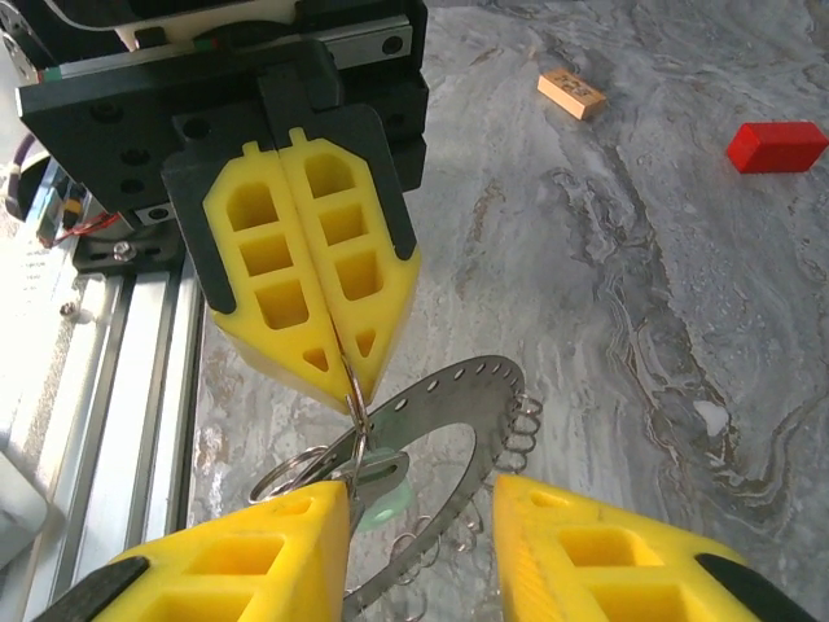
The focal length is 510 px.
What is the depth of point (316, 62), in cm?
12.4
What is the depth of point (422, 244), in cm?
36.3
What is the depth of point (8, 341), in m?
0.306
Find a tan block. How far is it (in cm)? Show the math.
Pixel: (560, 84)
Opposite edges: (543, 74), (597, 110)
Apparent span = √((597 - 543)² + (110 - 74)²) = 65 px
Real span ≈ 6.3 cm
Distance from the camera = focal length · real span / apparent span = 510 · 6.3 / 65 = 49.4 cm
